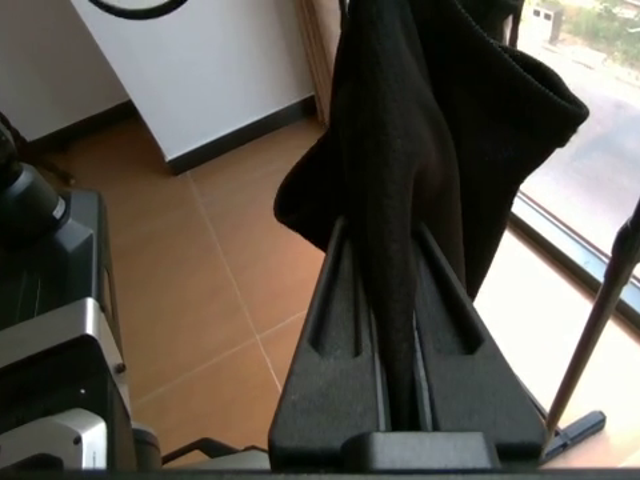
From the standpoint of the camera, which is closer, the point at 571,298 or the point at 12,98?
the point at 571,298

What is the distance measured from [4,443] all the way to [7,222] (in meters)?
0.242

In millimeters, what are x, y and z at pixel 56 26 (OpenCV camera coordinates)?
(-1257, -1026, 2116)

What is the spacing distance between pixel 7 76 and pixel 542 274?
2528mm

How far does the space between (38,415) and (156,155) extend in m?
1.987

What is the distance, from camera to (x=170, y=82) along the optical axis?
1924 mm

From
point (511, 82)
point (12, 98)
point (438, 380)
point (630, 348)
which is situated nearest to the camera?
point (438, 380)

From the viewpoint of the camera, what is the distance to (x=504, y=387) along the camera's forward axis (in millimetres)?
81

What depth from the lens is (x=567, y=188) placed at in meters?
1.305

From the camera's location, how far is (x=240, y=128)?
85.25 inches

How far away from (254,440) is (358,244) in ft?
3.961

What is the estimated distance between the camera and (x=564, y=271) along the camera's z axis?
1288 millimetres

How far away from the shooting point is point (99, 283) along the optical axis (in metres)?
0.490

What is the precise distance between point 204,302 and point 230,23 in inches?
47.92

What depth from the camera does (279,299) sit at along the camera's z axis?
146.4 centimetres

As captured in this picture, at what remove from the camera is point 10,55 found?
2104 millimetres

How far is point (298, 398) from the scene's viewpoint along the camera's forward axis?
0.079 metres

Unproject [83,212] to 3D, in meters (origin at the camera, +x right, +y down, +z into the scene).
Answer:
(-0.298, -0.035, 0.559)

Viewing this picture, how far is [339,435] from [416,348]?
25 mm

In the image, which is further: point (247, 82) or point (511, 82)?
point (247, 82)

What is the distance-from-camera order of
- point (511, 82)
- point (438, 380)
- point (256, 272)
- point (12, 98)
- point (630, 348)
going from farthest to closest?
point (12, 98), point (256, 272), point (630, 348), point (511, 82), point (438, 380)

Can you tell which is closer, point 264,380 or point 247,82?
point 264,380

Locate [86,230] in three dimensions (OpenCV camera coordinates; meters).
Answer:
(-0.284, -0.012, 0.538)
